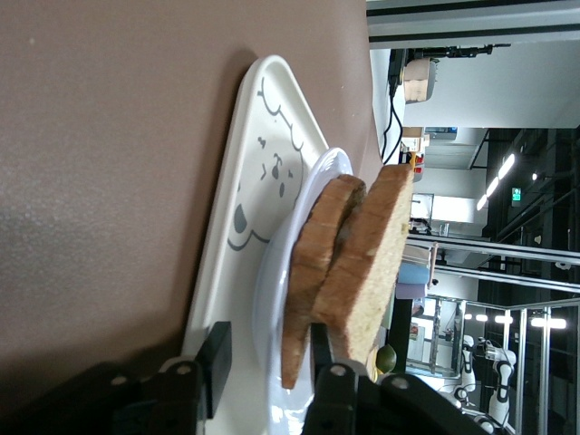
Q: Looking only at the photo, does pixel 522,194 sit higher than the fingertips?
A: Yes.
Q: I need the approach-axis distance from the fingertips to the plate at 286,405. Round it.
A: The along-axis distance from the fingertips to the plate at 286,405 works out to 4cm.
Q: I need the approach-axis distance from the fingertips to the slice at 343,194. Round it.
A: The along-axis distance from the fingertips to the slice at 343,194 works out to 6cm.
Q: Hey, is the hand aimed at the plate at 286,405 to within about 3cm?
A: no
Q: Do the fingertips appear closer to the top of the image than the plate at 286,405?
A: Yes.
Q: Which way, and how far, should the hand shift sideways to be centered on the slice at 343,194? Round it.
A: The left/right gap between the gripper fingers and the slice at 343,194 measures 4cm right.
